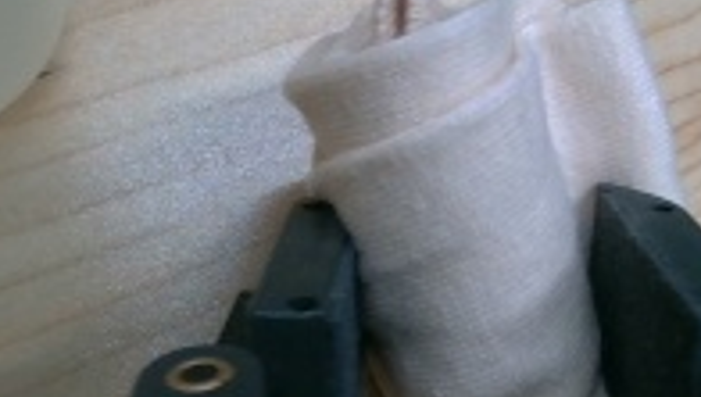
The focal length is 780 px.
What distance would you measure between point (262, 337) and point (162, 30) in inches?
2.61

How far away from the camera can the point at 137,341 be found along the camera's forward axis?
3.98 inches

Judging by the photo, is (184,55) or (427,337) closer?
(427,337)

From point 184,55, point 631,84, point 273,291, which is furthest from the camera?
point 184,55

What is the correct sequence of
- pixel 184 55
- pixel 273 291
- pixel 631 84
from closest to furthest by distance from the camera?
pixel 273 291 < pixel 631 84 < pixel 184 55

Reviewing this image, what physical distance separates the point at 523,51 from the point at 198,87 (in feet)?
0.17

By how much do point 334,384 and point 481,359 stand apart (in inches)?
0.76

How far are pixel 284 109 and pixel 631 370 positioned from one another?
0.07m

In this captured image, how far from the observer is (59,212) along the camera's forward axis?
105 mm

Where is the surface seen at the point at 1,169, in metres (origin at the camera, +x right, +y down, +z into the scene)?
(-0.046, -0.004, 0.105)

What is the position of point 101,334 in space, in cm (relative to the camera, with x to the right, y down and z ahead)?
(-3.1, 1.7, 10.0)

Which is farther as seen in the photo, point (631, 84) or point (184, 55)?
point (184, 55)

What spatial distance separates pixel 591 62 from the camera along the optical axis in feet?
0.32

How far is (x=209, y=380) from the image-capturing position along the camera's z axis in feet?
0.23

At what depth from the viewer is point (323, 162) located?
87mm

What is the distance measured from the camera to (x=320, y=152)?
8.8 centimetres

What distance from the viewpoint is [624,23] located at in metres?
0.10

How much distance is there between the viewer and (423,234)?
83 mm

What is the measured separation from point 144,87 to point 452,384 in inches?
2.52

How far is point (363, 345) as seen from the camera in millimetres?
89

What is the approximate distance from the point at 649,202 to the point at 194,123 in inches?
2.55

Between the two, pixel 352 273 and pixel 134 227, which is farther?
pixel 134 227

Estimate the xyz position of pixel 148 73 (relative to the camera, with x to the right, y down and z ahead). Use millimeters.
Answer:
(-30, -19, 117)
